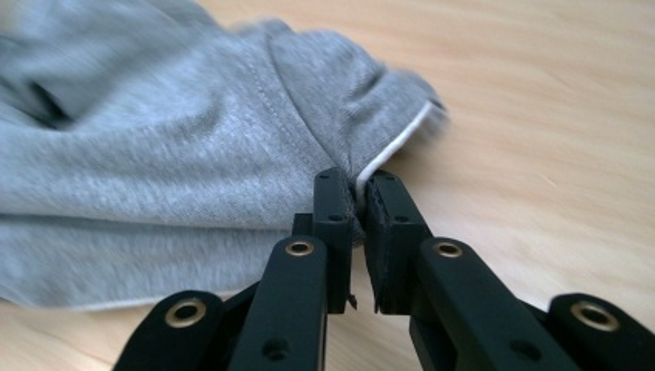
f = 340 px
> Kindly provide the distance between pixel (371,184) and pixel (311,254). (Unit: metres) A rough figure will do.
~0.04 m
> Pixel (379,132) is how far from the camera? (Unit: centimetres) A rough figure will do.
~15 cm
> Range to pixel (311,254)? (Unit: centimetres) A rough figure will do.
~7 cm
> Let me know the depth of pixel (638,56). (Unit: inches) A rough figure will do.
~8 in
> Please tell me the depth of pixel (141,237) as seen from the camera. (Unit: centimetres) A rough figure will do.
~13 cm
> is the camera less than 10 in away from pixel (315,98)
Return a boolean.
true
